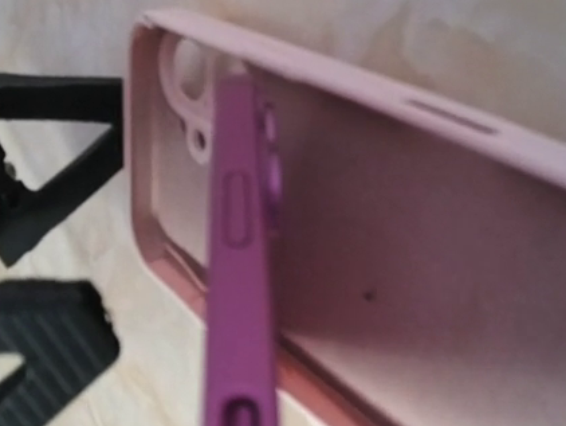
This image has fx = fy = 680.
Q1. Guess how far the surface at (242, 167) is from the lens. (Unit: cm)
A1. 9.9 centimeters

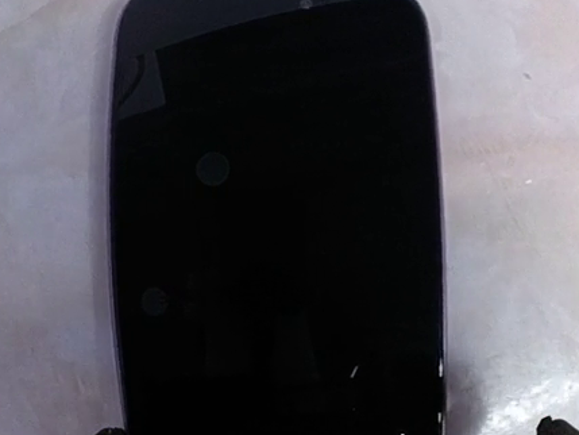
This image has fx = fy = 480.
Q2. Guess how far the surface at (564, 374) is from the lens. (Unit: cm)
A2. 10.8 centimeters

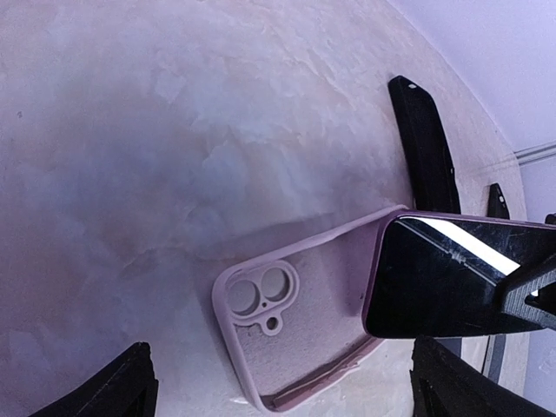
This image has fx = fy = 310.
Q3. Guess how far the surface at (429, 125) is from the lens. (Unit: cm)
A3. 26.7 centimeters

